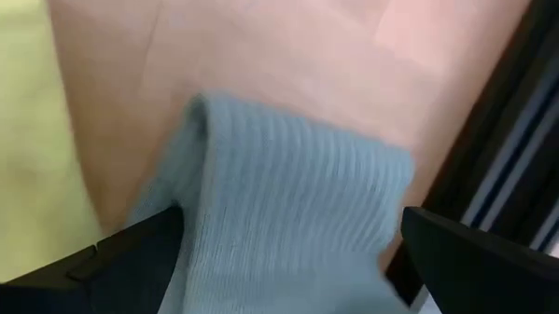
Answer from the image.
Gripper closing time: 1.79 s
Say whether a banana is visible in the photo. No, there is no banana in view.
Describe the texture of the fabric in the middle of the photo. The fabric has a ribbed texture of fine parallel lines.
For the fingertips to meet the grey cloth at (x=287, y=184), what sideways, vertical and forward/back shift is required (cm)? Reply in plain English. To get to the grey cloth at (x=287, y=184): 0.0 cm left, 0.9 cm up and 1.0 cm forward.
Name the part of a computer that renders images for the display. The graphics processor (GPU)
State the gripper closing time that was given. The gripper closing time is 1.79 s.
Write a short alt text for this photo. A blurry close-up of a folded cloth between the dark fingers of a gripper, above a pinkish-tan surface.
